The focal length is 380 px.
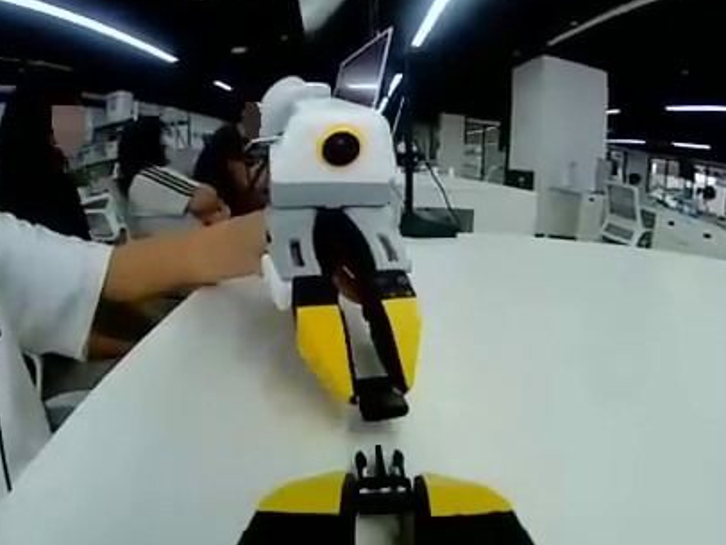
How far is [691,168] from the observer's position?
3.790 meters

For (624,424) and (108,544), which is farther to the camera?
(624,424)

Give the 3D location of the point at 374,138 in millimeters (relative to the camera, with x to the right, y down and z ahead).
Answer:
(6, -80, 215)

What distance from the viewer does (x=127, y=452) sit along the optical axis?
0.132 m

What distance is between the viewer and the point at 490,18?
11.727 feet

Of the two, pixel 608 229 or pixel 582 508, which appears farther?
pixel 608 229

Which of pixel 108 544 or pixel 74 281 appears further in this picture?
pixel 74 281

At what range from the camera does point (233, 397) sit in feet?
0.591

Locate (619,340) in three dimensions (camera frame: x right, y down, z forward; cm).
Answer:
(19.4, 4.7, 23.4)

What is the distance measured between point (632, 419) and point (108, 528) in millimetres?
244

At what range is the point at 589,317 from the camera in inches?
10.95

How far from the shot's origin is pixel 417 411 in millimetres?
170

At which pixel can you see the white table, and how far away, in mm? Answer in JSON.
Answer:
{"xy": [657, 406], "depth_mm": 154}

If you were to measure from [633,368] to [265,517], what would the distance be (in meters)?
0.233

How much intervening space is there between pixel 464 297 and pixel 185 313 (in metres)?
0.240

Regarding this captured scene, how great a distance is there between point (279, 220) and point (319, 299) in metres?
0.070

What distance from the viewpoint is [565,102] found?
4073 millimetres

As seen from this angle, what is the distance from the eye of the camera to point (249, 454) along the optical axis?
14.0cm

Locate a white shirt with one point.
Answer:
[45,274]
